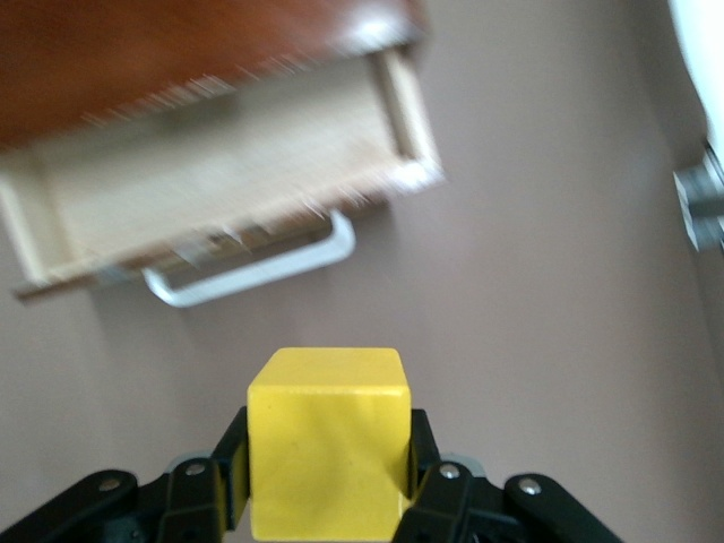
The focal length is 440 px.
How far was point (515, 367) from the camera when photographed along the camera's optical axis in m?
0.539

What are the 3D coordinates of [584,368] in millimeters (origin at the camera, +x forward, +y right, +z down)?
(544, 275, 119)

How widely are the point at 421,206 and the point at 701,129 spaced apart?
1.205ft

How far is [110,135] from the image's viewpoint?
1.241 feet

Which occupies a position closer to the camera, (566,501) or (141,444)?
(566,501)

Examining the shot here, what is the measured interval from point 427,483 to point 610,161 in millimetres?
546

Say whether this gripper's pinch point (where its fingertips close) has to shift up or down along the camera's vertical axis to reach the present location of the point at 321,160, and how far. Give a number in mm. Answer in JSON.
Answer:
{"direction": "up", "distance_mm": 160}

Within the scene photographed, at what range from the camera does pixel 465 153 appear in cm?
52.3

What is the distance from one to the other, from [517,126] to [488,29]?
0.119 m

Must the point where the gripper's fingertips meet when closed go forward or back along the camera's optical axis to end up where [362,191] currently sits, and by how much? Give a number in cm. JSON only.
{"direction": "forward", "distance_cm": 17.6}

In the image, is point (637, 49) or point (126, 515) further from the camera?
point (637, 49)

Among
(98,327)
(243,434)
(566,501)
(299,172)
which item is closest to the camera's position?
(566,501)

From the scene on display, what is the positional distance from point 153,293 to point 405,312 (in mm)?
298

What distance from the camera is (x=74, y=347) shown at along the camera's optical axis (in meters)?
0.507

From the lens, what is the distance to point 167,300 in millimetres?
345

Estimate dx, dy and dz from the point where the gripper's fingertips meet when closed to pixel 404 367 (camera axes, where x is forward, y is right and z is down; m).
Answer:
(0.367, 0.059, 0.054)

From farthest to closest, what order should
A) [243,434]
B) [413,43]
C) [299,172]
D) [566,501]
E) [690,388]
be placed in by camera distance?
1. [690,388]
2. [299,172]
3. [413,43]
4. [243,434]
5. [566,501]

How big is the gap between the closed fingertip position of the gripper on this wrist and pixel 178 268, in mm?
257

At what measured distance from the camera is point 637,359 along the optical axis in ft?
1.793

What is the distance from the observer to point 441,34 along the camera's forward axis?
0.516 meters

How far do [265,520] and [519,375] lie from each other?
1.526ft

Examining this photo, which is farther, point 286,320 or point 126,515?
point 286,320

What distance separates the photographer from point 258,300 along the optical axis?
0.517m

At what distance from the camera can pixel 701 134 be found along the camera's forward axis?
541 millimetres

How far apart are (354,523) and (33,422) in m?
0.546

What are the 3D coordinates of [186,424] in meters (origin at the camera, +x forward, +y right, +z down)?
(0.519, -0.213, 0.181)

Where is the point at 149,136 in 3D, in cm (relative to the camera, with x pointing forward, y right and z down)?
(38.0, -18.8, -12.0)
